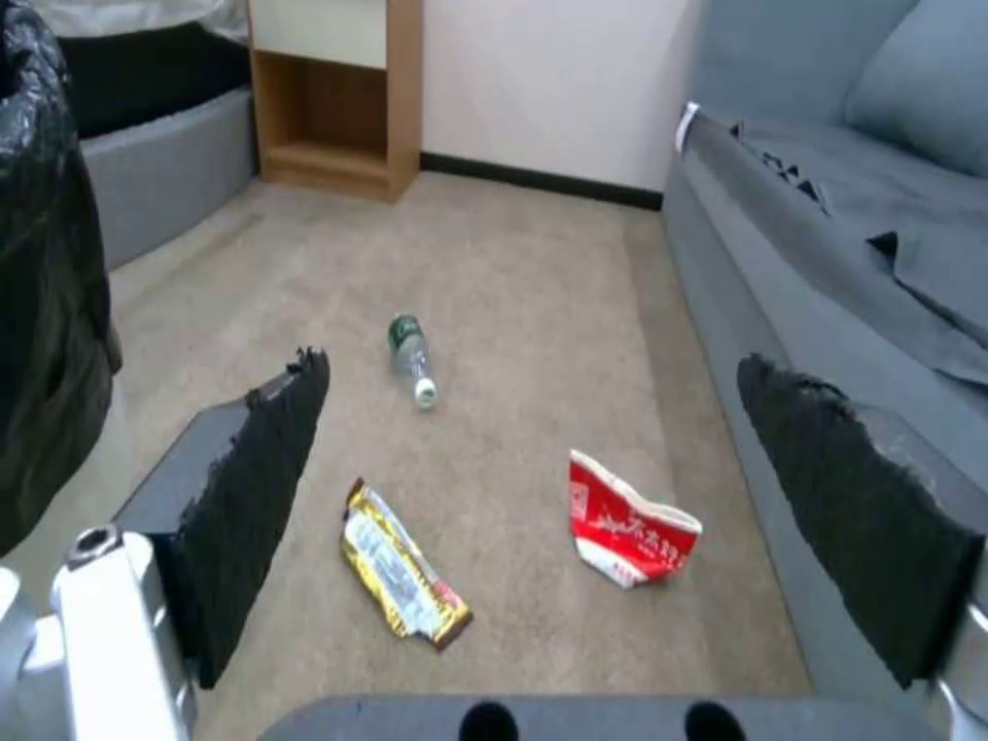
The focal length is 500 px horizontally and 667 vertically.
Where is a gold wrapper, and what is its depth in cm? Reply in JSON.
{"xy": [404, 563], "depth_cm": 56.5}
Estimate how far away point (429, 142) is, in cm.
168.9
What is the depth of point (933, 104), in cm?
100.0
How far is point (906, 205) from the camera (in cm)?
62.3
